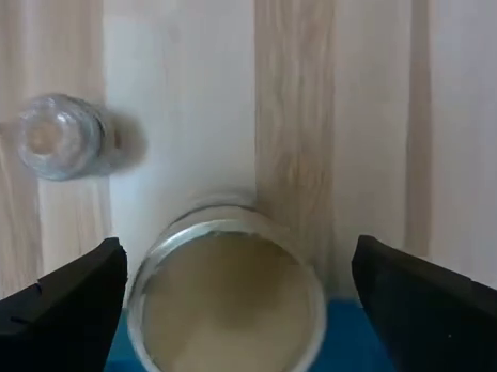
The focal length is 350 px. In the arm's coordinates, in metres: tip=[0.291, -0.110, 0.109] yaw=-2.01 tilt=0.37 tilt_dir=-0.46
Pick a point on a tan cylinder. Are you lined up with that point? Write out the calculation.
Tan cylinder: pixel (227, 295)
Spot straight below the gripper: (239, 256)
Error right in the image ≈ -0.004 m
Error up in the image ≈ -0.011 m
Image right, in the arm's axes = (cos(yaw), sin(yaw)) = (cos(-2.01), sin(-2.01)) = (-0.425, -0.905)
Image up, in the arm's axes = (-sin(yaw), cos(yaw)) = (0.905, -0.425)
Move = error right · image right + error up · image up = -0.004 · (-0.425, -0.905) + (-0.011) · (0.905, -0.425) = (-0.008, 0.008) m
Target = tip + move = (0.291, -0.110) + (-0.008, 0.008) = (0.283, -0.102) m
Length of the move = √((-0.008)² + 0.008²) = 0.011 m
Lined up (within 0.02 m)? 0.011 < 0.02, so yes
